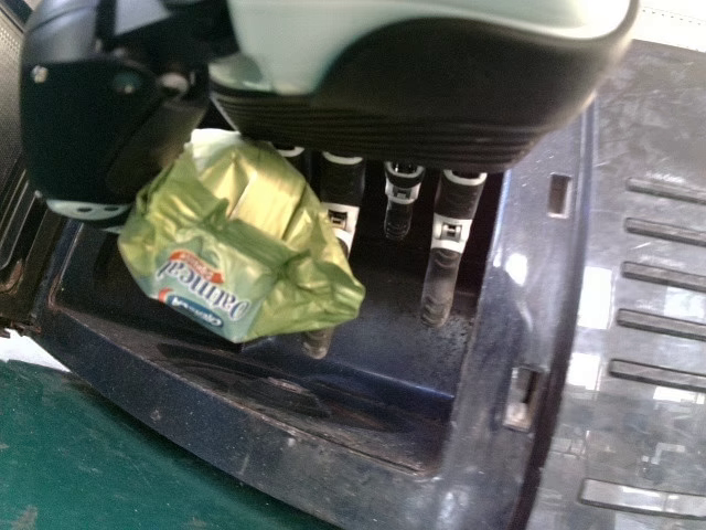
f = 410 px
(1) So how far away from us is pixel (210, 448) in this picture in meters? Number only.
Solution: 0.183
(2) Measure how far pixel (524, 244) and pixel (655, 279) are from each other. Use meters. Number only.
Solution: 0.058
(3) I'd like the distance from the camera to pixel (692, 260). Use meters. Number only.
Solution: 0.126
